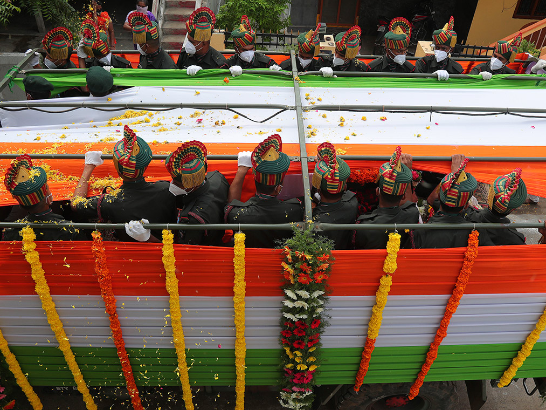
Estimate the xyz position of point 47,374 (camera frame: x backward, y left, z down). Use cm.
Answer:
(-416, 202, 151)

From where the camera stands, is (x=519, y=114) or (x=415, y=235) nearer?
(x=415, y=235)

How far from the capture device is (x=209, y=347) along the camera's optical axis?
3934 millimetres

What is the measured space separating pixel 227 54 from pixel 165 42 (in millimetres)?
4407

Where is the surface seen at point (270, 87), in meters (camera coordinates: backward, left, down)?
(-5.29, 0.03, -1.36)

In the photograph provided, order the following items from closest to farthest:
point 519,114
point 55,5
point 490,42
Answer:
point 519,114 < point 55,5 < point 490,42

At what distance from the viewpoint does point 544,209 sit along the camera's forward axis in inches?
315

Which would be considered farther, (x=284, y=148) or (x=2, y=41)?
(x=2, y=41)

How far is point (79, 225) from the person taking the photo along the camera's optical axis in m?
3.39

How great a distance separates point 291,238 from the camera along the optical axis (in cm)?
356

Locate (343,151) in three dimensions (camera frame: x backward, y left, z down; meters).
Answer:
(-4.27, -0.66, -0.50)

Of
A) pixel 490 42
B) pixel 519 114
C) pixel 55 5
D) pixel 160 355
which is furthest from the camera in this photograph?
pixel 490 42

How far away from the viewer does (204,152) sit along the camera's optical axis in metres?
3.91

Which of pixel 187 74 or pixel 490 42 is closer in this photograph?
pixel 187 74

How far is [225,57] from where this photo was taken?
741 cm

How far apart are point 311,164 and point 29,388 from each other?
326 cm

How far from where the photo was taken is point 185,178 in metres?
3.80

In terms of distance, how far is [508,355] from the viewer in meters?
4.10

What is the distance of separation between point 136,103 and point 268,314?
8.56ft

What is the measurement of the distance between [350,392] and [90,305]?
8.40ft

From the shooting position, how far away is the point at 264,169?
12.2 ft

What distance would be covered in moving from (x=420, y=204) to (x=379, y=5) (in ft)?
33.3

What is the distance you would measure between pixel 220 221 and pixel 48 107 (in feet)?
7.58
